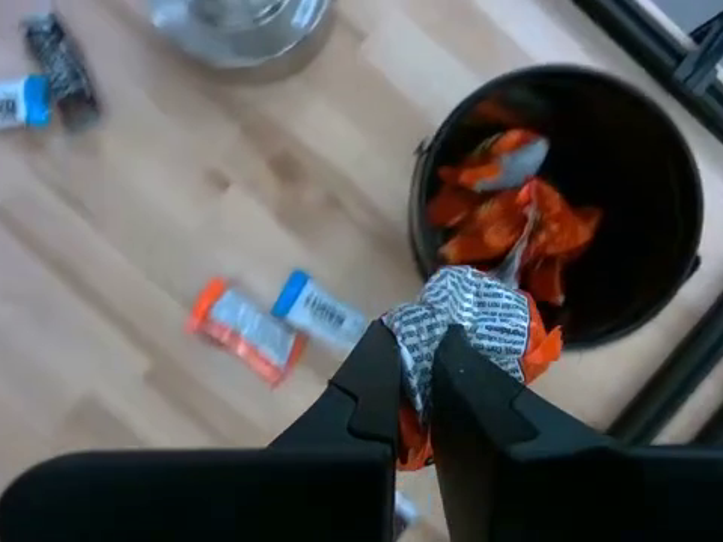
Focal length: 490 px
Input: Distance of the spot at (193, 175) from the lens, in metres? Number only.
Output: 0.352
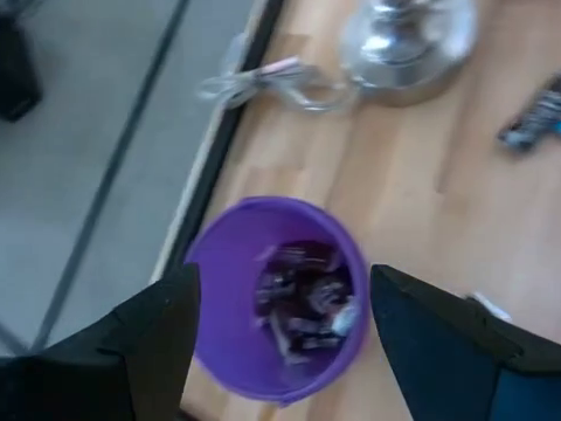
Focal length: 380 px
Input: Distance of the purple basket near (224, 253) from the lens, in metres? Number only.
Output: 0.340
